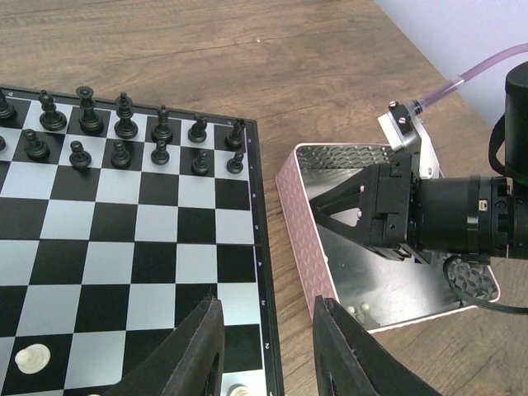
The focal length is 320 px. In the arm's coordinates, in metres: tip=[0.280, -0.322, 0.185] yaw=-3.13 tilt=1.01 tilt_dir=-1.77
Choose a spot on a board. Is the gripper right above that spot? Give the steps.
Board: pixel (112, 252)
Where the gripper would land: (199, 362)
Error right in the picture: about -0.071 m
Error up in the picture: about 0.072 m
Picture right, in the arm's axes = (cos(yaw), sin(yaw)) = (cos(-3.13), sin(-3.13)) = (-1.000, -0.012)
Picture up, in the arm's axes = (-sin(yaw), cos(yaw)) = (0.012, -1.000)
Move = error right * picture right + error up * picture up = -0.071 * (-1.000, -0.012) + 0.072 * (0.012, -1.000) = (0.072, -0.071) m
New position = tip + move = (0.280, -0.322) + (0.072, -0.071) = (0.352, -0.393) m
Length of the move = sqrt(0.072^2 + (-0.071)^2) = 0.101 m
Lined up (within 0.02 m)? 0.101 >= 0.02, so no
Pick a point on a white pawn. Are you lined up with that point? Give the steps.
White pawn: pixel (31, 359)
Where the gripper would land: (199, 362)
Error right in the picture: about -0.100 m
Error up in the picture: about -0.001 m
Picture right, in the arm's axes = (cos(yaw), sin(yaw)) = (cos(-3.13), sin(-3.13)) = (-1.000, -0.012)
Picture up, in the arm's axes = (-sin(yaw), cos(yaw)) = (0.012, -1.000)
Move = error right * picture right + error up * picture up = -0.100 * (-1.000, -0.012) + (-0.001) * (0.012, -1.000) = (0.100, 0.002) m
New position = tip + move = (0.280, -0.322) + (0.100, 0.002) = (0.380, -0.320) m
Length of the move = sqrt(0.100^2 + 0.002^2) = 0.100 m
Lined up (within 0.02 m)? 0.100 >= 0.02, so no
